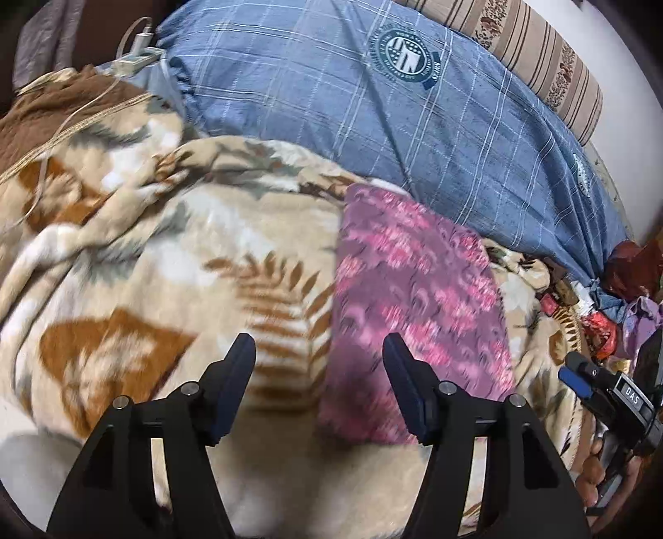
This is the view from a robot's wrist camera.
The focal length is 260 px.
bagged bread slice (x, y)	no bagged bread slice visible
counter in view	no
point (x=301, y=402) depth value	173 mm
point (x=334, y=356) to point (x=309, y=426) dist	59 mm
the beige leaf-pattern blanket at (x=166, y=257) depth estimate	202 mm
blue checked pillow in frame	yes
